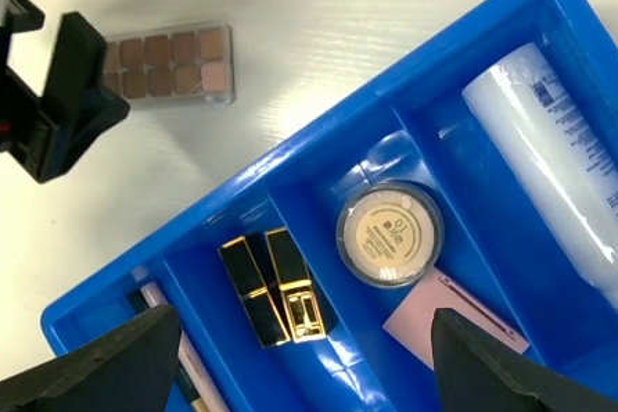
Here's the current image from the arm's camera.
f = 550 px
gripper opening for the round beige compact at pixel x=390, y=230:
6 centimeters.
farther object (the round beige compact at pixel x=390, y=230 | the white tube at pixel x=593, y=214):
The round beige compact.
